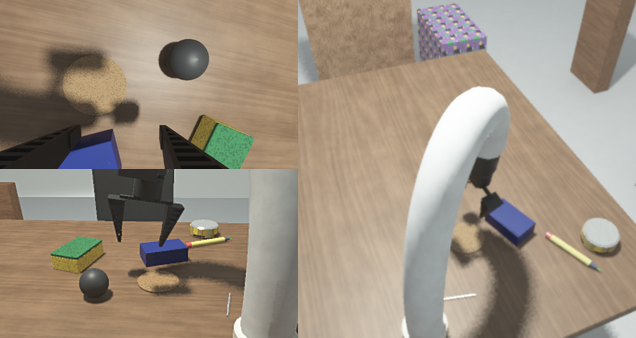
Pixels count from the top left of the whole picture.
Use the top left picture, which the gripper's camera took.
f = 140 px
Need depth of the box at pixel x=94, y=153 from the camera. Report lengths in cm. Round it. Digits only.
19

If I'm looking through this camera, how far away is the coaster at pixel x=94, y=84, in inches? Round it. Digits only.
8

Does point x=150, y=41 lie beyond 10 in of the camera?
No

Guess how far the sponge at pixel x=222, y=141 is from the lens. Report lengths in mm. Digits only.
216

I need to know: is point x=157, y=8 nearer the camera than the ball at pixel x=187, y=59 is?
No

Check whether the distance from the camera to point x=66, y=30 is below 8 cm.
No

